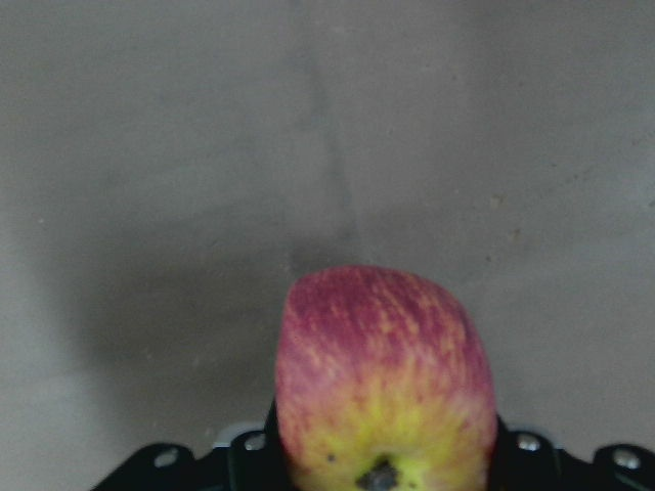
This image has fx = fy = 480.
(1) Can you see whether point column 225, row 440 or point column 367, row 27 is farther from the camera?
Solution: Point column 225, row 440.
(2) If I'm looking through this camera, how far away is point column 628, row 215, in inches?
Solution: 6.3 in.
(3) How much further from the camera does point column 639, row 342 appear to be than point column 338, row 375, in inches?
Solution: 2.6 in.
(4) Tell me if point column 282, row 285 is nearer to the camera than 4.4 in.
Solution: No.
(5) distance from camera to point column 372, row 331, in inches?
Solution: 4.3 in.
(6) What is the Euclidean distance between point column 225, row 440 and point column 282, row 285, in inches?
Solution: 2.5 in.
